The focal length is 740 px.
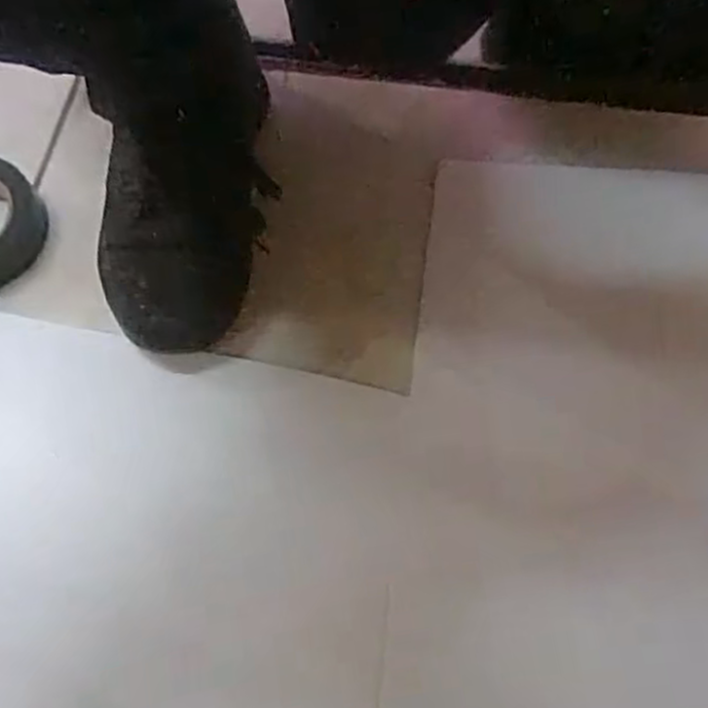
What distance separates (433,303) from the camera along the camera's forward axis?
0.567 meters

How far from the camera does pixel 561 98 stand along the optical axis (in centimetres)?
66.3

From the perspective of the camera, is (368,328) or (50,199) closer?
(368,328)

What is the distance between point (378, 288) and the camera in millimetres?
583

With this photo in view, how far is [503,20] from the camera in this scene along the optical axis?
663 millimetres

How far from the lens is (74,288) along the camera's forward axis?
0.628 metres

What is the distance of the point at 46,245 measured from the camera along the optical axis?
0.628 m

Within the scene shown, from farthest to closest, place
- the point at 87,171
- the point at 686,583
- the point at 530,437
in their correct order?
the point at 87,171 → the point at 530,437 → the point at 686,583

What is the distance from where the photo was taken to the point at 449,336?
55.7 cm

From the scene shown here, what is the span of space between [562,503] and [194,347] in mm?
288

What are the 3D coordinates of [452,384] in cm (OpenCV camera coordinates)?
(7.5, 2.4, 54.9)

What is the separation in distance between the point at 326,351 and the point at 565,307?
0.184 meters

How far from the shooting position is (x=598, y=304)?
0.558 meters

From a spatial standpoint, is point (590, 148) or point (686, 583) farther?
point (590, 148)

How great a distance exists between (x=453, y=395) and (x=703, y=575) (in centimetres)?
21.3

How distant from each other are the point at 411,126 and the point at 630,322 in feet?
0.817

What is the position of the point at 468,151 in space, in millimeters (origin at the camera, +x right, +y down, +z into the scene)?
(99, -165, 630)

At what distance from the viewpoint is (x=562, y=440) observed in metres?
0.519

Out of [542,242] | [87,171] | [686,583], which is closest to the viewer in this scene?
[686,583]

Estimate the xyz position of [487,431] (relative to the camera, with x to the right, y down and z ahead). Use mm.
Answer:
(100, 58, 534)

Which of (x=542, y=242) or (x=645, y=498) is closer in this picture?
(x=645, y=498)

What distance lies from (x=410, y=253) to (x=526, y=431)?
17.0 cm

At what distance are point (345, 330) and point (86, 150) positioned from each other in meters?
0.284
